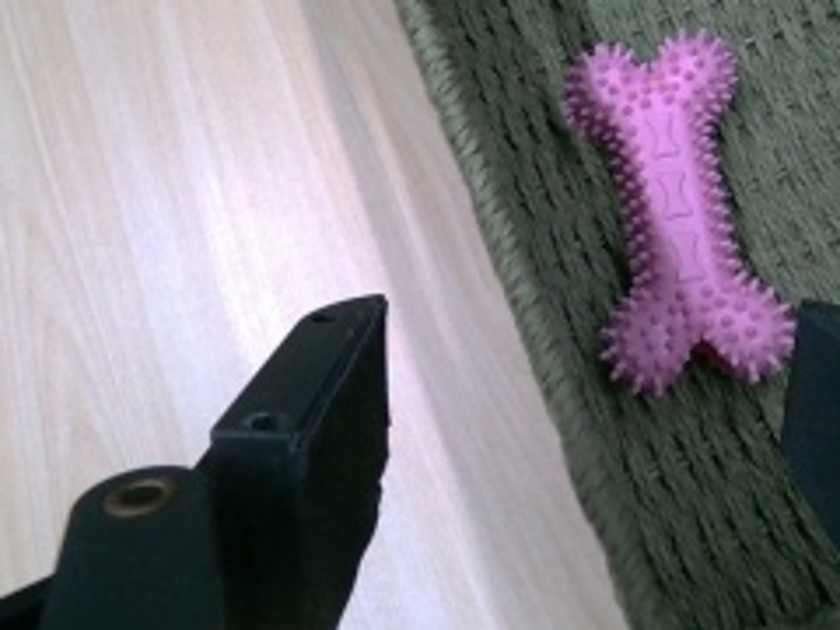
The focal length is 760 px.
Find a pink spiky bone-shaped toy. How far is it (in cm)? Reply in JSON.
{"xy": [680, 215], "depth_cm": 23.3}
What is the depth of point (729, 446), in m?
0.244
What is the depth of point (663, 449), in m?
0.246
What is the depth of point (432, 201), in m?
0.282
